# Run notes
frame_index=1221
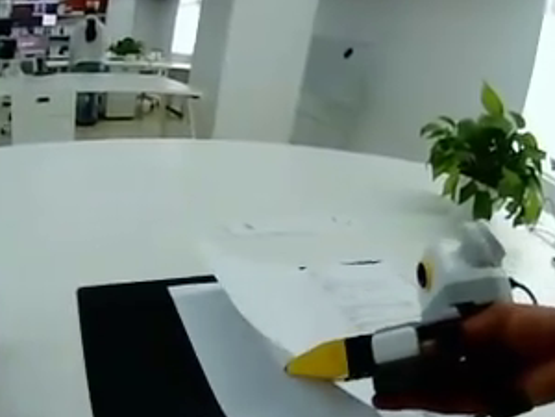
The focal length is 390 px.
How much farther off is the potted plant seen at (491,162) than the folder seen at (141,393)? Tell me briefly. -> About 2ft.
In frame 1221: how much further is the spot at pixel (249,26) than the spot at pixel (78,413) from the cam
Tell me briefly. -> Around 8ft, I think.
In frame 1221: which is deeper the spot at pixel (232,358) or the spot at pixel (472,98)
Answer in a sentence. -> The more distant is the spot at pixel (472,98).
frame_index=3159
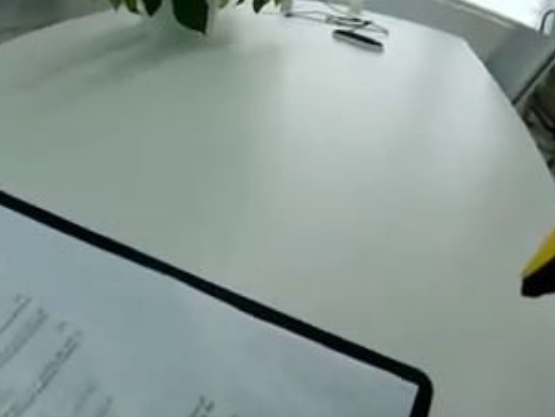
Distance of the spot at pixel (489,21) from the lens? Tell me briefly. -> Around 6ft.
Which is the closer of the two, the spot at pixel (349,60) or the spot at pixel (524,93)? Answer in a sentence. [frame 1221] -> The spot at pixel (524,93) is closest.
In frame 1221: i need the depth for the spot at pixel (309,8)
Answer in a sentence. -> I'd estimate 10ft.
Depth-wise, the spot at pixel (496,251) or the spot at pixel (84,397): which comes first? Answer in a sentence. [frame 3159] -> Pretty sure it's the spot at pixel (84,397).
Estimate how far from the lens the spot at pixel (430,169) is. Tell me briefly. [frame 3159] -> Looks like 1ft.
